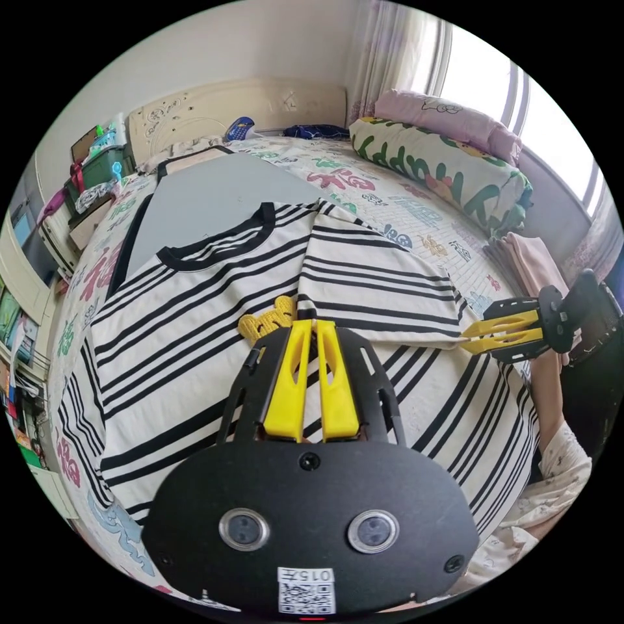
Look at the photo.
Report the depth value at the surface at (184, 292). A rough figure will do.
9in
For my depth test, please say which of the surface at (288, 244) and the surface at (314, 396) is the farther object.
the surface at (288, 244)
Estimate the real-world distance between the surface at (161, 340) and the surface at (314, 396). A rough figure will do.
8in
Relative to the camera, is the surface at (350, 389) nearer than the surface at (161, 340)?
yes
Which is the far one, the surface at (411, 184) or the surface at (325, 221)?
the surface at (411, 184)
What's the distance between the surface at (411, 184) and the surface at (288, 244)? A rough figure will do.
30in
